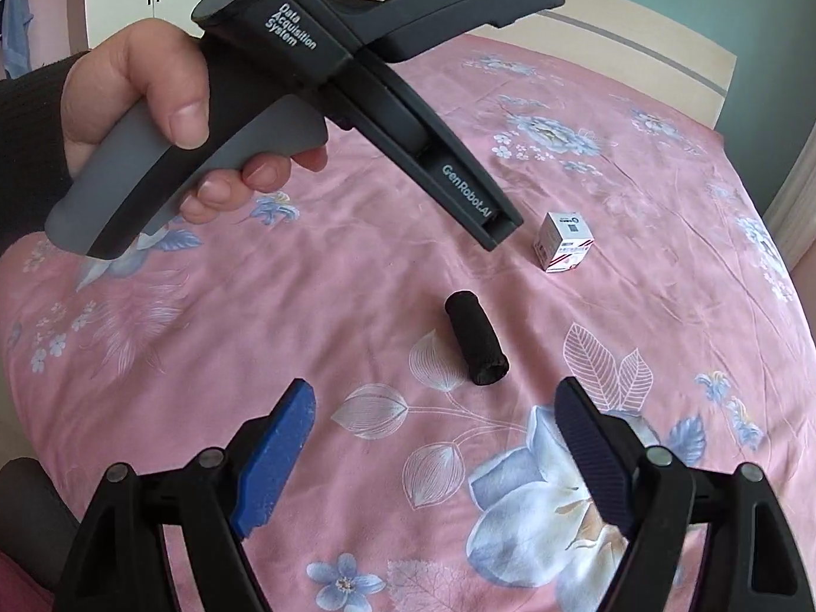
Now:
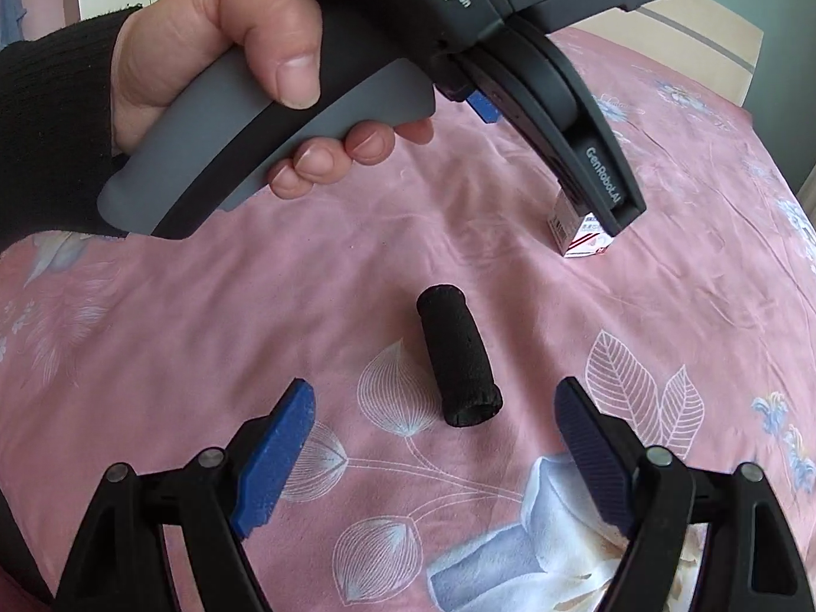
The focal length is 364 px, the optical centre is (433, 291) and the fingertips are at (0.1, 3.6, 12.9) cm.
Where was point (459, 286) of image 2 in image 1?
[474, 292]
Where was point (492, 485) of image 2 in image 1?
[505, 421]
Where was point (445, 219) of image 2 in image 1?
[456, 244]
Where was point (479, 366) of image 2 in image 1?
[492, 343]
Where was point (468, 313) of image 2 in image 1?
[481, 310]
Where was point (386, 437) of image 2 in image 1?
[433, 392]
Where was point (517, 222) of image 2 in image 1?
[510, 246]
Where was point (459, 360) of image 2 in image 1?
[477, 341]
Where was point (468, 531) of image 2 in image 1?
[492, 451]
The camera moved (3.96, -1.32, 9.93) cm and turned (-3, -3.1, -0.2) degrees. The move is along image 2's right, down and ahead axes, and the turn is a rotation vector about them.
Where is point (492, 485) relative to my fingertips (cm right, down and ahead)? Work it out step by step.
Same point in image 1: (505, 421)
Lens distortion: too large to triangulate
Depth by eye ≈ 16.7 cm
Right of the camera ≈ 3.0 cm
Down from the camera ≈ 10.0 cm
From the fingertips = (right, down, depth) - fingertips = (3.0, 10.0, 16.7) - (0.1, 3.6, 12.9) = (2.9, 6.4, 3.8) cm
Between the fingers? no
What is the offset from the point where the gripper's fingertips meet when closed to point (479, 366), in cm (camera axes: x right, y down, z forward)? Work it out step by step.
Same point in image 1: (492, 343)
Lens distortion: small
With the camera's turn undone = (492, 343) rotated by (3, 3.1, 0.2) degrees = (512, 324)
Disparity in y = 324 - 366 = -42 px
Pixels from centre = 324 - 291 = 33 px
Depth = (focal length · move down - pixels from centre · move ahead) / disparity = (364 · (-1.32) - 33 · 9.93) / (-42) = (-480.48 - 327.69) / (-42) = -808.17 / (-42) = 19.2 cm
Right of the camera ≈ 2.5 cm
Down from the camera ≈ 4.1 cm
From the fingertips = (right, down, depth) - fingertips = (2.5, 4.1, 19.2) - (0.1, 3.6, 12.9) = (2.4, 0.5, 6.3) cm
Between the fingers? no
